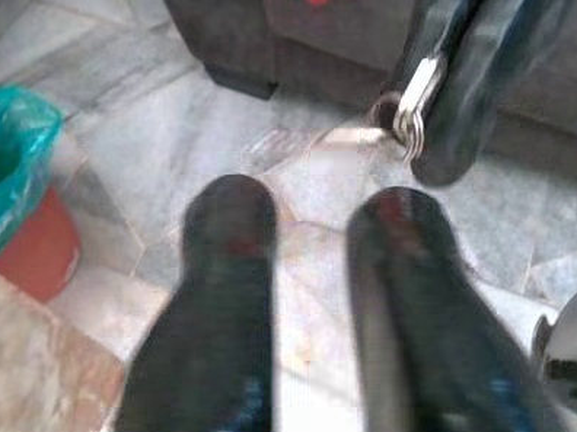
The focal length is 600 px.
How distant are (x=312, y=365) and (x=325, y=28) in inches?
19.44

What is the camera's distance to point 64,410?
563mm

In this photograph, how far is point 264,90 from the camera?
3.549 ft

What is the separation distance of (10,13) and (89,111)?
0.337 metres

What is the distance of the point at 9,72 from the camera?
45.86 inches

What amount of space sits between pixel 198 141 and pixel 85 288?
0.331m

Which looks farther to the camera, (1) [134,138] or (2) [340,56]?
(1) [134,138]

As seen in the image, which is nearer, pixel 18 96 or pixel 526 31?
pixel 526 31

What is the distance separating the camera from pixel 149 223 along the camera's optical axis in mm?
1004

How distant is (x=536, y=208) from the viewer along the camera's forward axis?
0.984 metres

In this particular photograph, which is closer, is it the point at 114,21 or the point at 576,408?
the point at 576,408

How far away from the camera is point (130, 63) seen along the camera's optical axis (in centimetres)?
116.8

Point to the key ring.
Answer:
[410,117]

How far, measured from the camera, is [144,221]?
1.006m

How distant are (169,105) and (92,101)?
156 millimetres

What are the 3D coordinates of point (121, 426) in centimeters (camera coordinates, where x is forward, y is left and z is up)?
(6.3, 1.8, -2.3)

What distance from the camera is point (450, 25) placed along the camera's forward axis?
5.05 inches

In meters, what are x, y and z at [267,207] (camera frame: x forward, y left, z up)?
(0.101, 0.004, 0.001)
